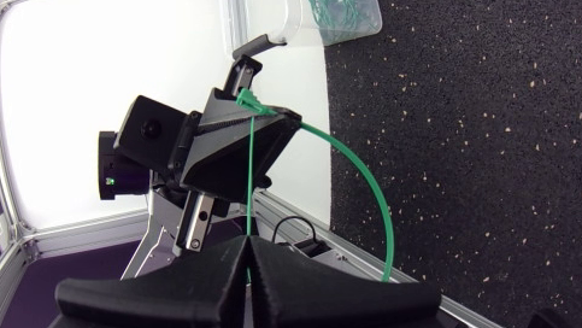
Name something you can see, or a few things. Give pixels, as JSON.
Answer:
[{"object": "tie", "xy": [371, 183]}]

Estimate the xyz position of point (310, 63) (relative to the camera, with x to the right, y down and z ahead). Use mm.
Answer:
(42, -196, 513)

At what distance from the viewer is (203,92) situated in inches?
29.12

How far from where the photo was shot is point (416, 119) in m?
0.335

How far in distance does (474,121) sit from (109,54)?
2.604 ft

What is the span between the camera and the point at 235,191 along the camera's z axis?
17.1cm

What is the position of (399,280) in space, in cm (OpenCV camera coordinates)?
(17.4, 17.7, 37.6)

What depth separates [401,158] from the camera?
368 mm

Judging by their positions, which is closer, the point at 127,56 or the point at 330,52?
the point at 330,52

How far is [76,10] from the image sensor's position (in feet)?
1.589

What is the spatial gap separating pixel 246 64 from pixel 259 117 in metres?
0.104

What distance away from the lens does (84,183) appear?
59.5 cm

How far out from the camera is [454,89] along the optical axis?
0.276m

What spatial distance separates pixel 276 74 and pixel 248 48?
1.090 ft

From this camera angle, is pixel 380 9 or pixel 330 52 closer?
pixel 380 9

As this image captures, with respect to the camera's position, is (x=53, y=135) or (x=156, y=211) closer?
(x=156, y=211)

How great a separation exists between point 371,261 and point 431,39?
0.351 metres

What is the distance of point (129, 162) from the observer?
219mm
